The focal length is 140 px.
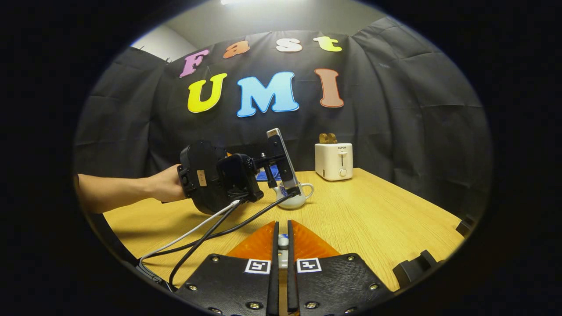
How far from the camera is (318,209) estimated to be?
12.88 inches

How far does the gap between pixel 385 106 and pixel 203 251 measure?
1004 millimetres

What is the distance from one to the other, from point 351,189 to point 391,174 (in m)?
0.40

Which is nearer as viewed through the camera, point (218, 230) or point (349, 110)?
point (218, 230)

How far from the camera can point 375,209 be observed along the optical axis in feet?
0.90

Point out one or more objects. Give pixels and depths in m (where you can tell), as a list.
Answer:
- teapot lid (282, 241)
- toaster (334, 161): 0.510 m

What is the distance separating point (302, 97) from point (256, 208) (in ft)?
2.21

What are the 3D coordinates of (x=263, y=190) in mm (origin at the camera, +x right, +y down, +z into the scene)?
(-66, 121, 500)

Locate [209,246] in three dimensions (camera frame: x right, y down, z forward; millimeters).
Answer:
(-130, 175, 184)

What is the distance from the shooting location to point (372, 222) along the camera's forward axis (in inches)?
8.86

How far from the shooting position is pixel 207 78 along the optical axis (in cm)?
69.6

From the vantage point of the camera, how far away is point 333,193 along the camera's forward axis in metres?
0.42

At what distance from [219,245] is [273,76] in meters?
0.90

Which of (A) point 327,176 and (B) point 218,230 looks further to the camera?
(A) point 327,176

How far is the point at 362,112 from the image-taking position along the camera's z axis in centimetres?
68.6

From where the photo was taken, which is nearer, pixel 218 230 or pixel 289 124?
pixel 218 230

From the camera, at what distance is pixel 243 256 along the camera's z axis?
7.6 cm

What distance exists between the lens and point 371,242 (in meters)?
0.16
